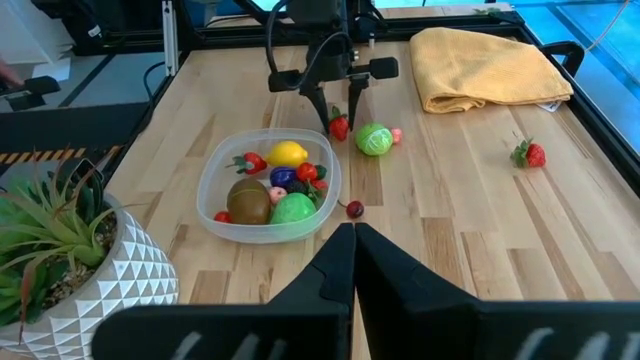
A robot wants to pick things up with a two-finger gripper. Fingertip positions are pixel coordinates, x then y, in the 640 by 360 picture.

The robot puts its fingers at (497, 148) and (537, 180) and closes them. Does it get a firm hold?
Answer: No

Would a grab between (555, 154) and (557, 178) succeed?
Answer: No

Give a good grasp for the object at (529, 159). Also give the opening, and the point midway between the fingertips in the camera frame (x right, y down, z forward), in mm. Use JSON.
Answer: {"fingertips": [[512, 145], [542, 172]], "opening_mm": 57, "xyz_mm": [277, -31, 446]}

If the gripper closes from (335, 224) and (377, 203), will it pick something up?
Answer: No

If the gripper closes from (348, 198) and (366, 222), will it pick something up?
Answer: Yes

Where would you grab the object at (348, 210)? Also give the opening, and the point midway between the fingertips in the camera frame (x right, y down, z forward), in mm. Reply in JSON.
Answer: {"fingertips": [[346, 226], [362, 197]], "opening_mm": 49, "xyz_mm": [36, 38, 409]}

